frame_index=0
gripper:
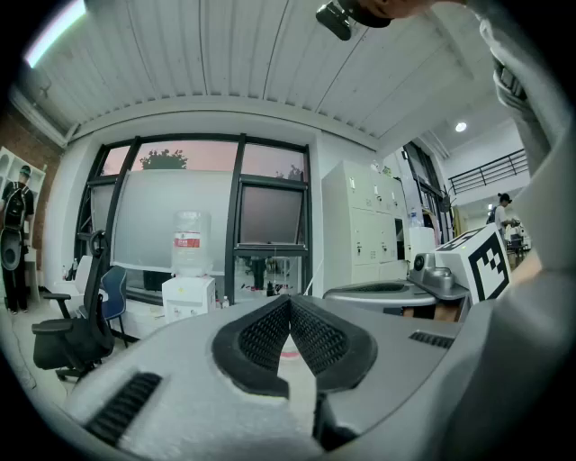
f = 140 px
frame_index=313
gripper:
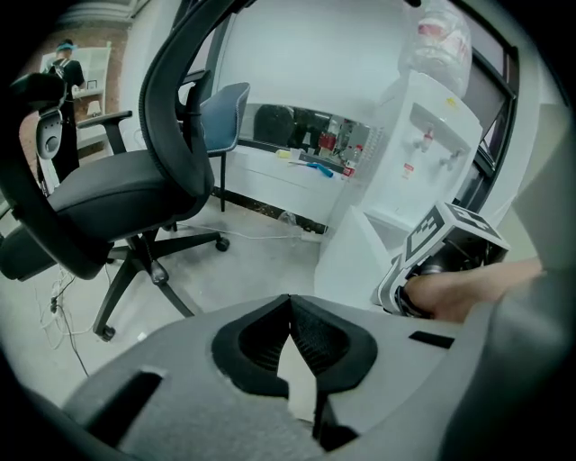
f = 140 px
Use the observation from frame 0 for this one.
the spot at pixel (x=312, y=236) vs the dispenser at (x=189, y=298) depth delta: 1.0 meters
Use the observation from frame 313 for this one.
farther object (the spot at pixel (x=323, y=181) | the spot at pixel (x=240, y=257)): the spot at pixel (x=323, y=181)
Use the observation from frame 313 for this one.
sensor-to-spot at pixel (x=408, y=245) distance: 0.1 meters
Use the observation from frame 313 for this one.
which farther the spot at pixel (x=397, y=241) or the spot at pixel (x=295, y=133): the spot at pixel (x=295, y=133)
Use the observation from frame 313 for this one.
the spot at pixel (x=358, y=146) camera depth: 0.7 meters
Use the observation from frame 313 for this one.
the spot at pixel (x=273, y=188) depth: 0.8 meters
